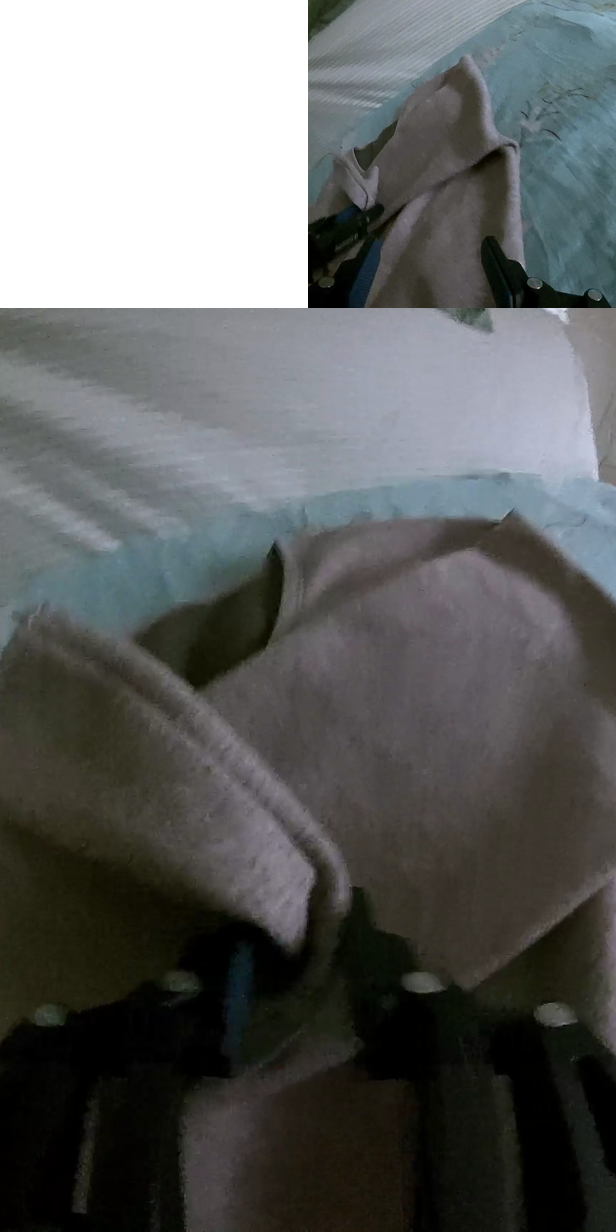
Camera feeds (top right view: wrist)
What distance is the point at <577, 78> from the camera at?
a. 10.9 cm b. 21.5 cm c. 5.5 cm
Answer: b
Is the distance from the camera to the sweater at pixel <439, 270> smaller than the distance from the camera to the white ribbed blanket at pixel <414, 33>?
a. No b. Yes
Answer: b
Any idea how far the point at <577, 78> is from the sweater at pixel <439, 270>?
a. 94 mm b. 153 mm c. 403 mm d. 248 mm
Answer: d
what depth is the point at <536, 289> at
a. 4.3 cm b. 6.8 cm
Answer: b
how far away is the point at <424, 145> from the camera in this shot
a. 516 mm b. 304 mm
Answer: b
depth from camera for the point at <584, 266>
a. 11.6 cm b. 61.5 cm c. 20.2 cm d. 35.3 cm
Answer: a
